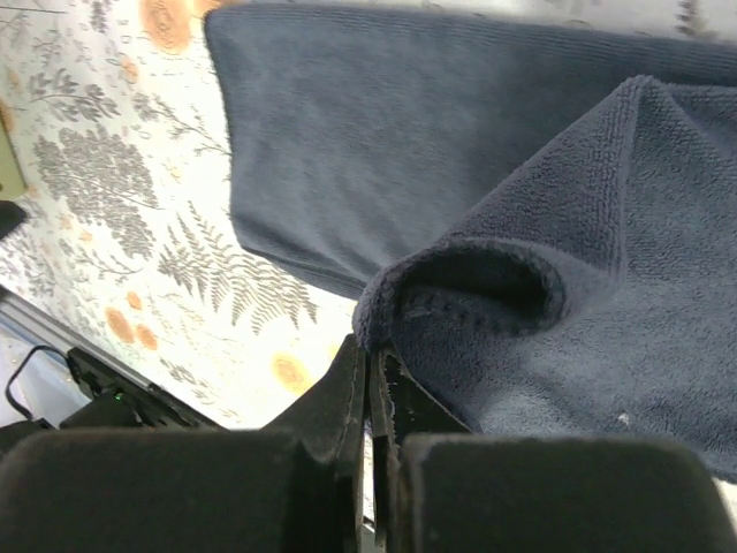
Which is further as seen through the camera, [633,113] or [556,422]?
[556,422]

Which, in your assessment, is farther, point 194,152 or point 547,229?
point 194,152

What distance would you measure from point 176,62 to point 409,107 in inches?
5.97

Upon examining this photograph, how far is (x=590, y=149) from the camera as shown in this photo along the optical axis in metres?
0.159

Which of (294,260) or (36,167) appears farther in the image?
(36,167)

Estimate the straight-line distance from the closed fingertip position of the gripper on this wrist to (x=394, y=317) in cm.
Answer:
1.8

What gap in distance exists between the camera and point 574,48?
0.178 m

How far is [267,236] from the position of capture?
0.308 metres

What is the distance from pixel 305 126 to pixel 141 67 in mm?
127

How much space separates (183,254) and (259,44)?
6.81 inches

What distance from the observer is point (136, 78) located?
0.311 metres

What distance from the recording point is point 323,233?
0.285 m

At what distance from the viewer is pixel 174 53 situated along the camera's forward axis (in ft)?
0.935

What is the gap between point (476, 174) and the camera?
0.720 ft

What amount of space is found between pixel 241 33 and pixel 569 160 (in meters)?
0.181

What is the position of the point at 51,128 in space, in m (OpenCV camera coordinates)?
(-0.246, -0.115, 0.388)

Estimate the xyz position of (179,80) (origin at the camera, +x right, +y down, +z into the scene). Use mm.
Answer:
(-111, -115, 293)

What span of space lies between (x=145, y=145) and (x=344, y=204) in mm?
161

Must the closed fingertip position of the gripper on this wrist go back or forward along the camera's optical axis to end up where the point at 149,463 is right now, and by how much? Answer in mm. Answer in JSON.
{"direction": "back", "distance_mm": 117}

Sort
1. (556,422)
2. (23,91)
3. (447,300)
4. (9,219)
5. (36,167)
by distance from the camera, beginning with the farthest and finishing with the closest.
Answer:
(36,167)
(23,91)
(9,219)
(556,422)
(447,300)

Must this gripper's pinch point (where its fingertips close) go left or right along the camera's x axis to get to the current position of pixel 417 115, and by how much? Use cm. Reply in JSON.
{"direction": "right", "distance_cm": 2.1}

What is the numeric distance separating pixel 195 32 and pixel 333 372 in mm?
240

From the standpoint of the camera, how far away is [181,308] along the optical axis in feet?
1.324

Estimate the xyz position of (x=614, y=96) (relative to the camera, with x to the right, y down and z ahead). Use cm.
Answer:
(7.9, -5.8, 15.8)

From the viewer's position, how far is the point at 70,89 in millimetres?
352

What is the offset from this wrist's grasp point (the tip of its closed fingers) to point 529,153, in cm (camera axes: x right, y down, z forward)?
(6.5, -6.9, 5.5)

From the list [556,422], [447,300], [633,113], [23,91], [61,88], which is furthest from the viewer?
[23,91]
